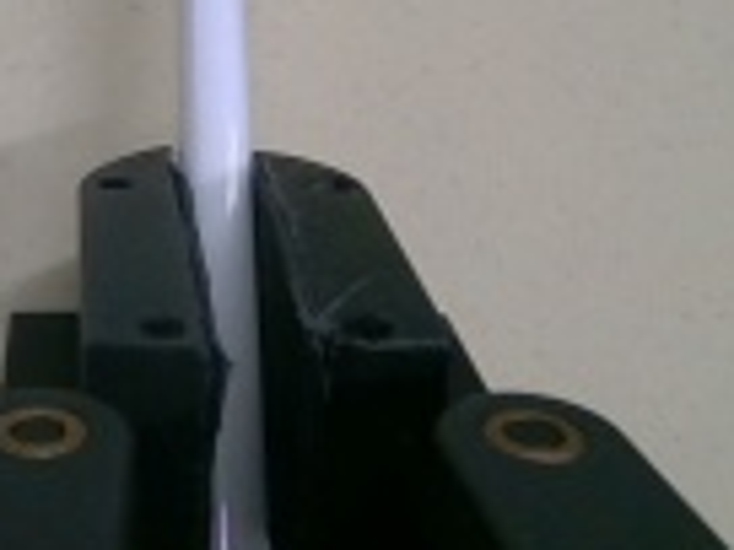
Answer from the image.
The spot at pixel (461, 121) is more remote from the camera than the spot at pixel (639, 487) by 7 centimetres.
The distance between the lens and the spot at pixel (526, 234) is 14 centimetres.
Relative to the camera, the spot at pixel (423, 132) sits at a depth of 14 centimetres.
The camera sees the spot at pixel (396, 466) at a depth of 8 centimetres.
